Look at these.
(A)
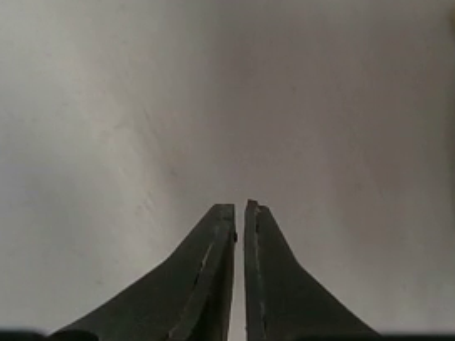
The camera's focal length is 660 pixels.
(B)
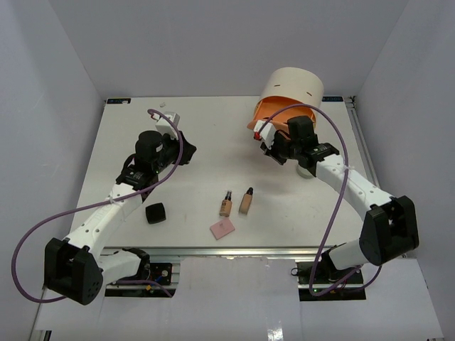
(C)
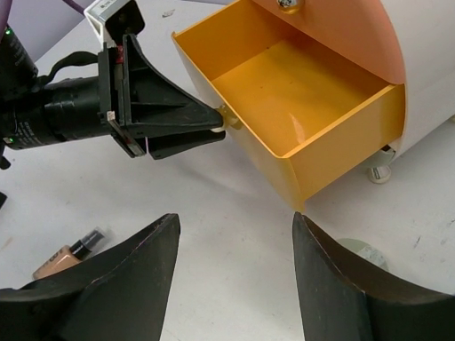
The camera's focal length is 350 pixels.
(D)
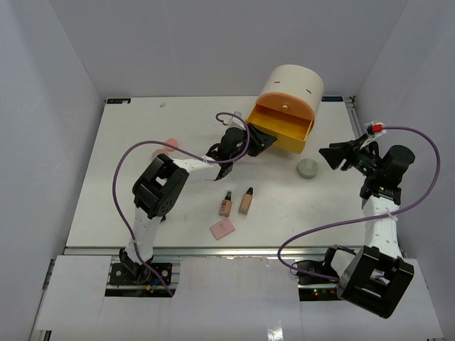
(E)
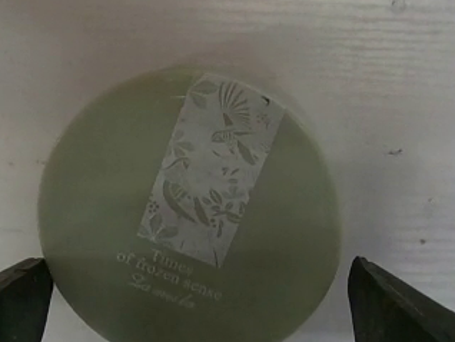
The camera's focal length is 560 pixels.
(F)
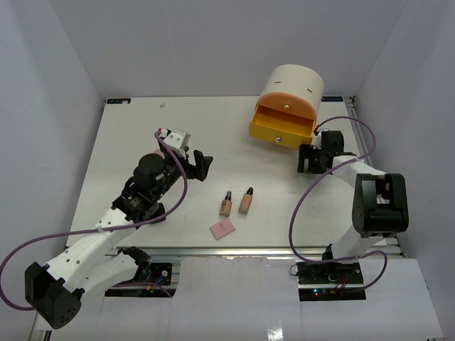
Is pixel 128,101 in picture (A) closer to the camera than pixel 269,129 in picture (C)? yes
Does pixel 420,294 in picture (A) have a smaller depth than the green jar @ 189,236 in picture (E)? no
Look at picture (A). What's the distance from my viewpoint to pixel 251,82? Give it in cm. 29.9
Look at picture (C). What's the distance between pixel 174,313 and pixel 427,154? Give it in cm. 34.2
